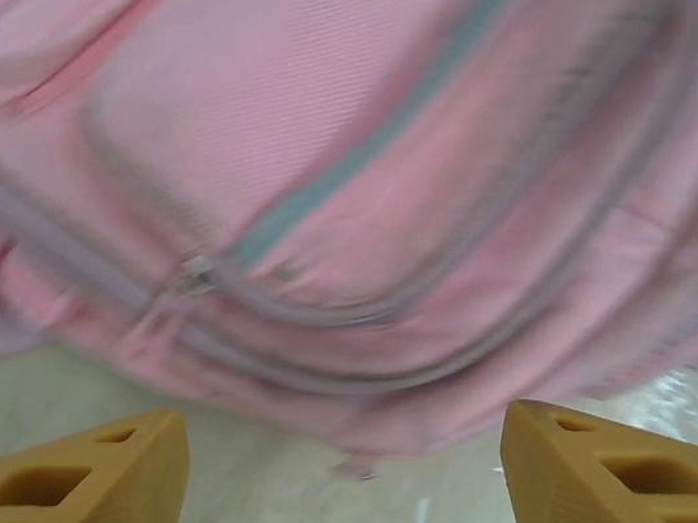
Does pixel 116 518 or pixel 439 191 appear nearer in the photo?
pixel 116 518

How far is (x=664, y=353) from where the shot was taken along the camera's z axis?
18.0 centimetres

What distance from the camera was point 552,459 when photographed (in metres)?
0.08

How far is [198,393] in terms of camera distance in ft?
0.62

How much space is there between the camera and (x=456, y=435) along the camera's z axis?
170mm

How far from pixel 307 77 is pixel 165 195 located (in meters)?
0.06

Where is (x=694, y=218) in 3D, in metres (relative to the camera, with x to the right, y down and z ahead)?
(0.123, -0.016, 0.184)

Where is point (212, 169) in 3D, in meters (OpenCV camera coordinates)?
(-0.045, -0.030, 0.167)

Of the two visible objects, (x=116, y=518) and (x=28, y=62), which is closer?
(x=116, y=518)

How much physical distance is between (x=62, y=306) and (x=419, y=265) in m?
0.14

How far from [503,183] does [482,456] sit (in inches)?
4.92

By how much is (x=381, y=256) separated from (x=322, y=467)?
111mm

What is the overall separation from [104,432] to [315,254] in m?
0.09

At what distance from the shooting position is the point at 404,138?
0.17 metres

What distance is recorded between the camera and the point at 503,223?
17.1cm

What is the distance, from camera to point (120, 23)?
0.618 ft

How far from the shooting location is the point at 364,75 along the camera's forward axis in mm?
180

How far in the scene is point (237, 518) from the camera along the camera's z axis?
217 millimetres

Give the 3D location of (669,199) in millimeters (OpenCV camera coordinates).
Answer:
(115, -22, 185)

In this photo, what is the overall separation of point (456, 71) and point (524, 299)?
0.263ft

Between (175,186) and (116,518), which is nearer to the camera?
(116,518)
